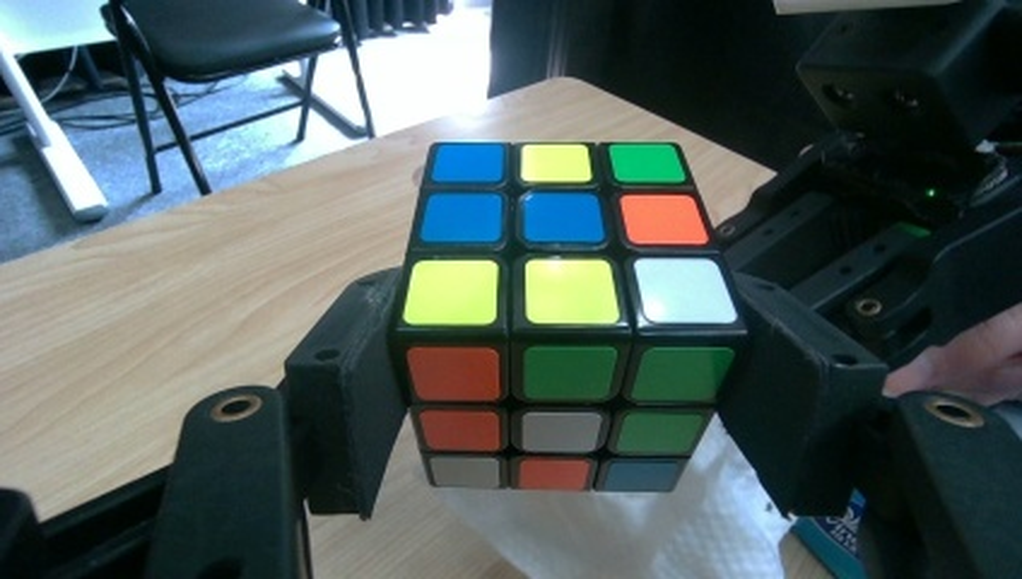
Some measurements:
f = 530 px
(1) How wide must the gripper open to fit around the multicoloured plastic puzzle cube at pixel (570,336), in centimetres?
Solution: About 4.9 centimetres.
